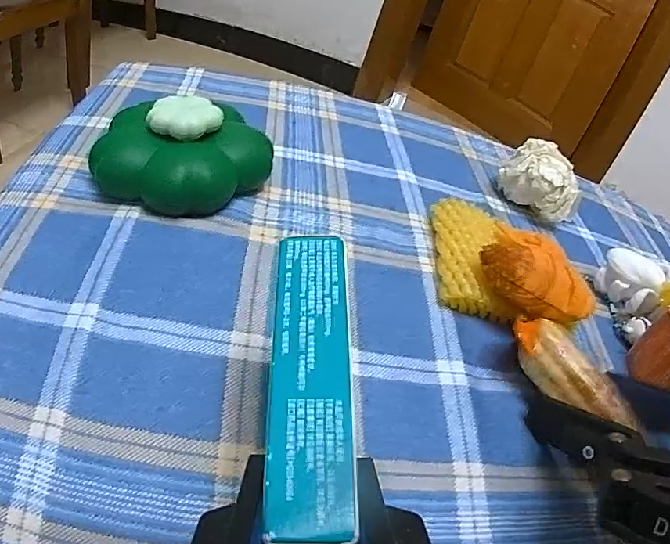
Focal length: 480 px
Of point column 261, row 97 and the long teal carton near column 309, row 378, which has the smaller depth?
=> The long teal carton near column 309, row 378.
Between point column 501, row 200 and the blue plaid tablecloth near column 73, row 331, what's closest to the camera?
=> The blue plaid tablecloth near column 73, row 331.
distance camera point column 351, row 497
=> About 9 cm.
Next: point column 256, row 19 or point column 291, row 423, which is closer to the camera?
=> Point column 291, row 423.
distance camera point column 405, row 467
=> About 16 cm.
What's the z-distance of point column 91, row 400 from the camera?
=> About 15 cm.
